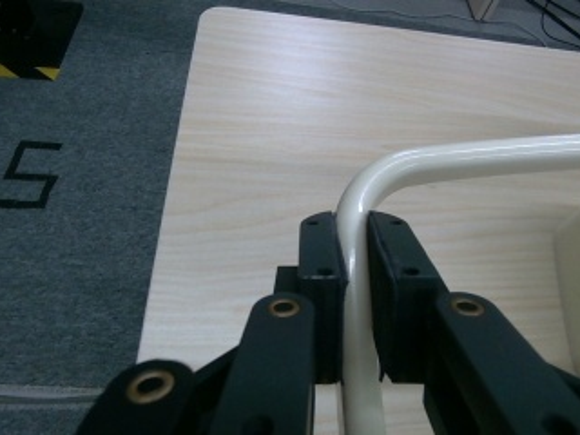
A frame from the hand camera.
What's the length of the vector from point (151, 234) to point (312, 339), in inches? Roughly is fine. I'd say 38 inches.
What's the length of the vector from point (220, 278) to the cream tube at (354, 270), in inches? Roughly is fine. I'd say 7 inches.
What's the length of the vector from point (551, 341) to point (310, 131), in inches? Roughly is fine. I'd say 9 inches.
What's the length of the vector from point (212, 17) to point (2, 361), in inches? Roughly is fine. I'd say 31 inches.
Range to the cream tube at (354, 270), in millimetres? That's 90 millimetres.
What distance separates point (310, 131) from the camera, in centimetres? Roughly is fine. Depth: 33 centimetres.
